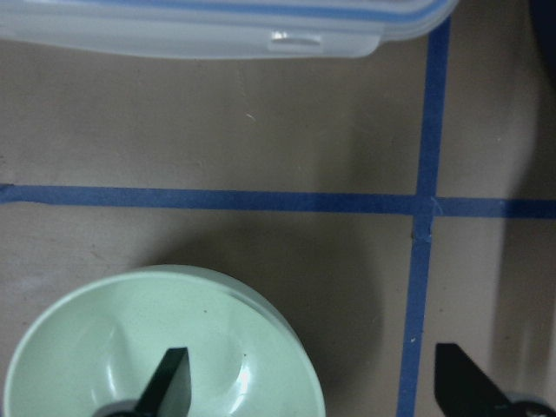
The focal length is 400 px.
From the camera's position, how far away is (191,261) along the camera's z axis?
0.211m

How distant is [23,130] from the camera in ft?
0.658

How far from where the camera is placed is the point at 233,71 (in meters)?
0.193

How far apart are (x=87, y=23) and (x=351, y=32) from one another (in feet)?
0.264

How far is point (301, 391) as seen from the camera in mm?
183

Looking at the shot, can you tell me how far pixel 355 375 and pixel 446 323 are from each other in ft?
0.184

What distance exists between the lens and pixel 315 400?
0.564ft

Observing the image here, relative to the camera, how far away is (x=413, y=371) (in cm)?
22.0

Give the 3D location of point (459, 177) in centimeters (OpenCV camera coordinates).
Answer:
(8.9, -1.6, 20.0)

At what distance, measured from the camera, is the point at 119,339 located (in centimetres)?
21.1

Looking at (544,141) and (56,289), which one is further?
(56,289)

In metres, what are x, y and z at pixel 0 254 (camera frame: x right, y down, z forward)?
(-0.148, 0.024, 0.213)

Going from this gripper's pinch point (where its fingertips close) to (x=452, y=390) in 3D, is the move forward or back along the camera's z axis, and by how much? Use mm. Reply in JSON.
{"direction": "back", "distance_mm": 29}

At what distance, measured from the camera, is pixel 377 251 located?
0.207 m

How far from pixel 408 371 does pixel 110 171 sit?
7.47 inches

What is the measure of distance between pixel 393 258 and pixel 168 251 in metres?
0.117

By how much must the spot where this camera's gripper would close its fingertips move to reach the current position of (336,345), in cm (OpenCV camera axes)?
(1.9, 1.5, 5.7)

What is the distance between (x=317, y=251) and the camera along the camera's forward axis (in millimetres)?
208

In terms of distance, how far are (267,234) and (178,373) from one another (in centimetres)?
9.1

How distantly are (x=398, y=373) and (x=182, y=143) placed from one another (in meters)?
0.168

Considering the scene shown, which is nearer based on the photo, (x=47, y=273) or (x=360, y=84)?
(x=360, y=84)

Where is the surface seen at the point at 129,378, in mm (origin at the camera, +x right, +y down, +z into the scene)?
(-80, 90, 215)

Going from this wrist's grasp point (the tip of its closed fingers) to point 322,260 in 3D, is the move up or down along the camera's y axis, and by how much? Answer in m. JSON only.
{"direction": "up", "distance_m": 0.032}

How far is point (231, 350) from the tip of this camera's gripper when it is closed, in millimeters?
66
